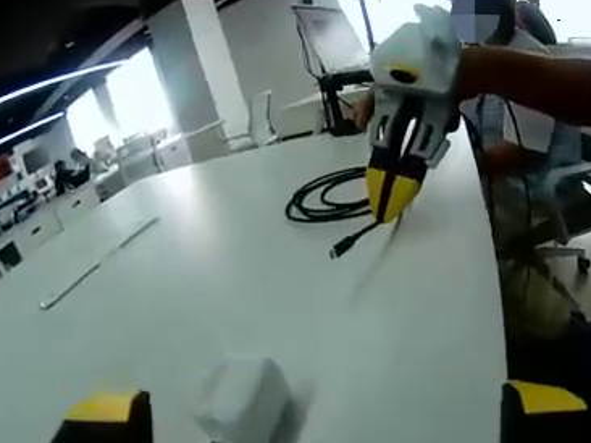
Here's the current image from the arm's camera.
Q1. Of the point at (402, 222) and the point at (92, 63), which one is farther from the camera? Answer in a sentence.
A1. Measured from the camera, the farther of the point at (92, 63) and the point at (402, 222) is the point at (92, 63).

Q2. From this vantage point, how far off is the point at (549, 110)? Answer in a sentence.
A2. Measured from the camera, the point at (549, 110) is 29 cm away.

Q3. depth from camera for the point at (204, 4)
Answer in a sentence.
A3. The point at (204, 4) sits 399 cm from the camera.

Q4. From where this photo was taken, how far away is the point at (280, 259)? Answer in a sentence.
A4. The camera's distance to the point at (280, 259) comes out to 35 cm.

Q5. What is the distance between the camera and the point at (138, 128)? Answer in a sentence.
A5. The camera depth at the point at (138, 128) is 583 cm.

